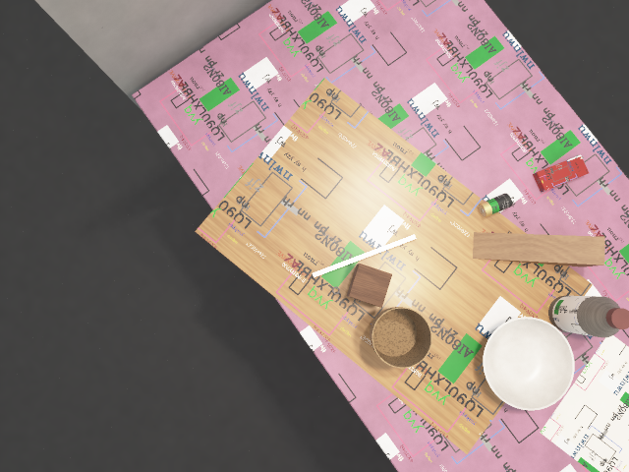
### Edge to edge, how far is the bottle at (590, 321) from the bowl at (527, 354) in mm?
Approx. 13 mm.

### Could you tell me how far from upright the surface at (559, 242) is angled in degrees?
Approx. 71 deg.

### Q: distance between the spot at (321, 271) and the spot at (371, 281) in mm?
Approx. 95 mm.

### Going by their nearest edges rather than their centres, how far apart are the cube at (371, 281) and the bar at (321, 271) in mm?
Approx. 6 mm.

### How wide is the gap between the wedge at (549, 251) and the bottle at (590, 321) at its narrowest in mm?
Approx. 52 mm.

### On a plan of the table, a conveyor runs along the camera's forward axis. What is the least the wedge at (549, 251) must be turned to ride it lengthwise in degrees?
Approx. 85 deg.

